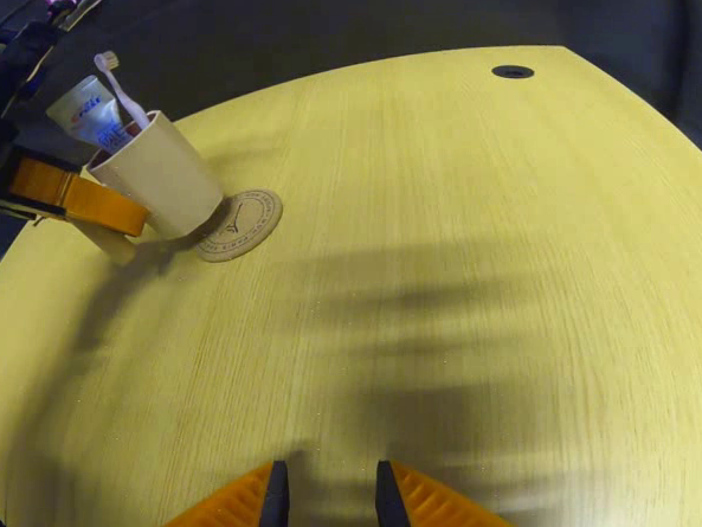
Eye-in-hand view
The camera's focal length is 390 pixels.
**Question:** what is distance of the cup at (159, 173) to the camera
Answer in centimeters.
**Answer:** Maybe 26.1 cm.

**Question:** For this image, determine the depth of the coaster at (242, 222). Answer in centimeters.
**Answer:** It's about 32.3 cm away.

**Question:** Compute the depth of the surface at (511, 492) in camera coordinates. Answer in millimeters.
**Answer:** Maybe 137 mm.

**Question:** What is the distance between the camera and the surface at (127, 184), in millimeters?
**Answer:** About 249 mm.

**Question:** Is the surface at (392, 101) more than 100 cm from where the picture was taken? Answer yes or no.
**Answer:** No.

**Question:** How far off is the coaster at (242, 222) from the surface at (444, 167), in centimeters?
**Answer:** Around 18.1 cm, point to point.

